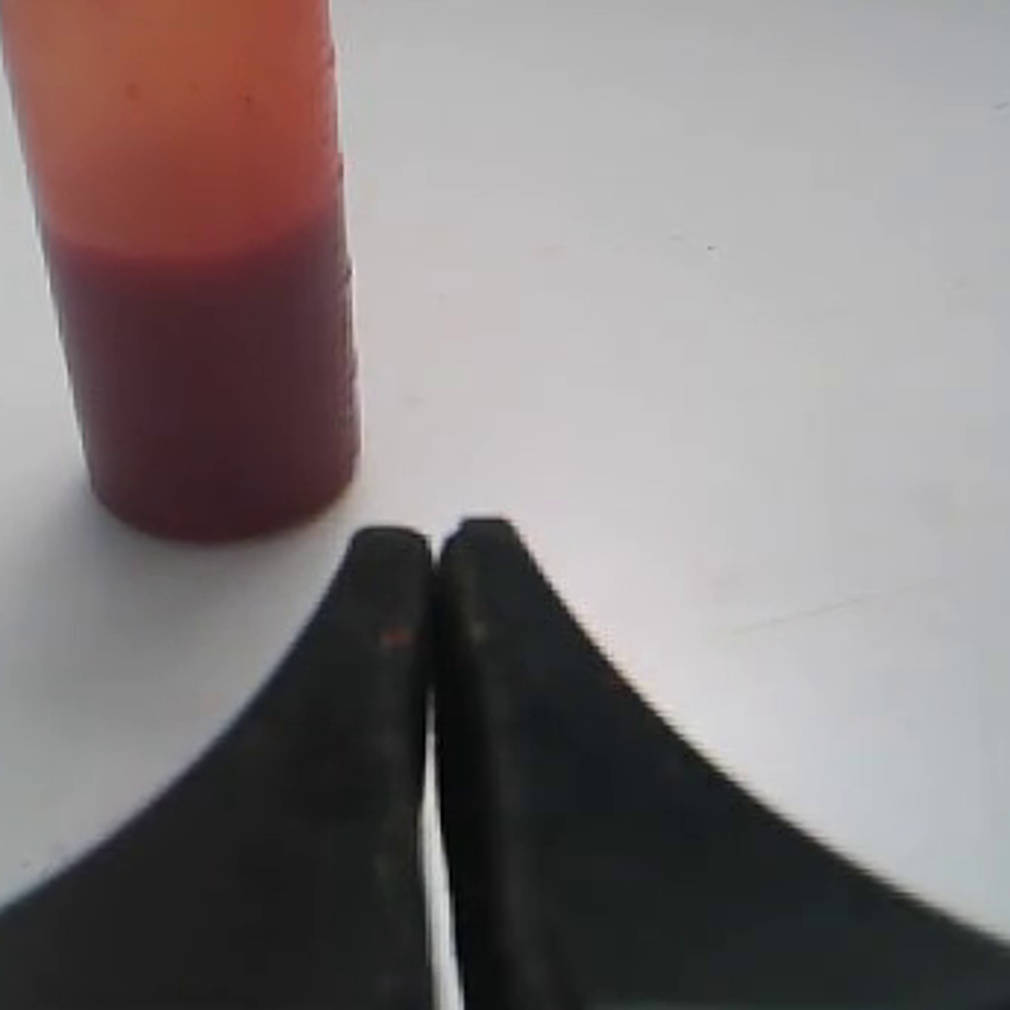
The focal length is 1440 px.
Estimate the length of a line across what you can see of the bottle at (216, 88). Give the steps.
True span ~ 6.4 cm
Edges: (20, 129), (331, 65)
Span in the image = sqrt((331 - 20)**2 + (129 - 65)**2) = 318 px
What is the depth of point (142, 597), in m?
0.33
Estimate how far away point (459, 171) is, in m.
0.51
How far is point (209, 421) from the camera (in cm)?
32.7
